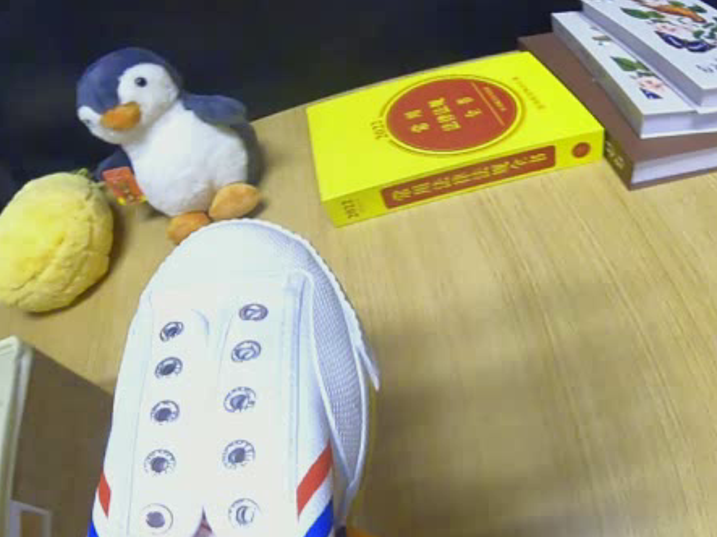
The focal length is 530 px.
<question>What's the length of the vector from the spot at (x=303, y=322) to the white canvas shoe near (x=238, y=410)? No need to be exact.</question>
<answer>about 36 mm</answer>
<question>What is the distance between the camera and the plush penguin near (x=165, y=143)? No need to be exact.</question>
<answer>about 468 mm</answer>
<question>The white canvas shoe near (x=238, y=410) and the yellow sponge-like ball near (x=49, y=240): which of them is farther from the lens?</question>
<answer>the yellow sponge-like ball</answer>
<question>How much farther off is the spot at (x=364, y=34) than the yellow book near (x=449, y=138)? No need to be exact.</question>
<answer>about 169 mm</answer>
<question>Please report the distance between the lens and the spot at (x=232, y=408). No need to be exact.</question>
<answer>about 137 mm</answer>
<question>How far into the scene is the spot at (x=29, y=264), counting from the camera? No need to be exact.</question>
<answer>about 458 mm</answer>
